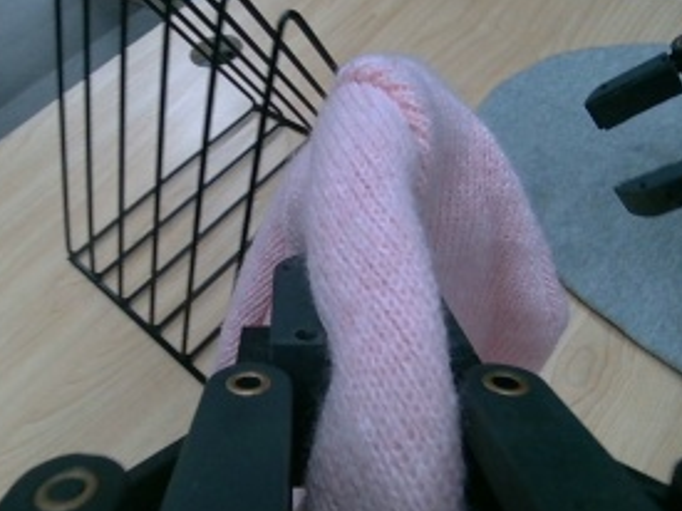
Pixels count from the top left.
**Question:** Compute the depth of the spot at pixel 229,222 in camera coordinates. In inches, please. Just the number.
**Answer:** 14.5

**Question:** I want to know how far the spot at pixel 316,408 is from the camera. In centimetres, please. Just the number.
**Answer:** 8.3

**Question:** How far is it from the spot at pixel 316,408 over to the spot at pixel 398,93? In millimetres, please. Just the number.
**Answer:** 59

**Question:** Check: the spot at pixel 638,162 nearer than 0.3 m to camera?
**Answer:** no

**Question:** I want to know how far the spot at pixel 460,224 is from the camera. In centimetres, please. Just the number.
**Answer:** 13.3

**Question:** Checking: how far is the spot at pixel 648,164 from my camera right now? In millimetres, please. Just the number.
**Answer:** 373

